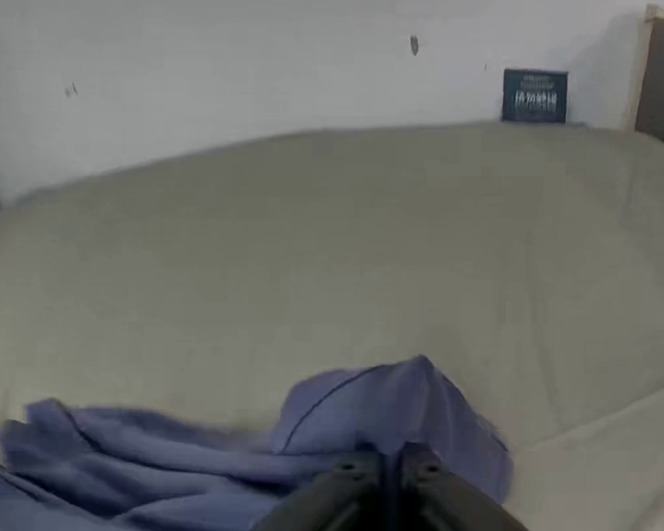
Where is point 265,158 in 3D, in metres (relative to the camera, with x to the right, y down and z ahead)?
(-0.148, -0.231, 0.799)

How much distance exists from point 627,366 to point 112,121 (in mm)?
1297

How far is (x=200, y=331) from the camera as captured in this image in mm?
412

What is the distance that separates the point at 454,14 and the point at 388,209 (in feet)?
1.878

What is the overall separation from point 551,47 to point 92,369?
1.107 m

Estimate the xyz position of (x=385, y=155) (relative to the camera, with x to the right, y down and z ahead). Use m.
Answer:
(0.099, -0.214, 0.704)

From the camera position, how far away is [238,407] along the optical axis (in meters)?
0.328

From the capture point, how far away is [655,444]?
204 millimetres

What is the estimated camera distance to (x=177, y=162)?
0.927 metres

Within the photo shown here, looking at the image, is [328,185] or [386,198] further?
[328,185]

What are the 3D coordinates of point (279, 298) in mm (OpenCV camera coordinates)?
(-61, 37, 432)

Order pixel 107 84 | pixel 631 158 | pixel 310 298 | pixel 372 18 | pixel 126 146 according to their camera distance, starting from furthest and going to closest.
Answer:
pixel 126 146 > pixel 107 84 > pixel 372 18 > pixel 631 158 > pixel 310 298

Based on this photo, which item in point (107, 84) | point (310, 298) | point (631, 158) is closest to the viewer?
point (310, 298)

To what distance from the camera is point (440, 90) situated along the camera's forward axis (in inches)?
33.27

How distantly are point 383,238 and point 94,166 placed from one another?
3.565ft

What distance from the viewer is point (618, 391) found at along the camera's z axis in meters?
0.250

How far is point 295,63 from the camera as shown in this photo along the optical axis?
2.779 feet

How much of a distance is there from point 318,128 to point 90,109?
721 mm

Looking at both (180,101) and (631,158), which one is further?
(180,101)

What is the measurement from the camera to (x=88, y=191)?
94.4cm

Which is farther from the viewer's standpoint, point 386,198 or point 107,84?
point 107,84

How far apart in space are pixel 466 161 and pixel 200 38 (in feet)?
2.386

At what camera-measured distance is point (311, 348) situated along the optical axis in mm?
365
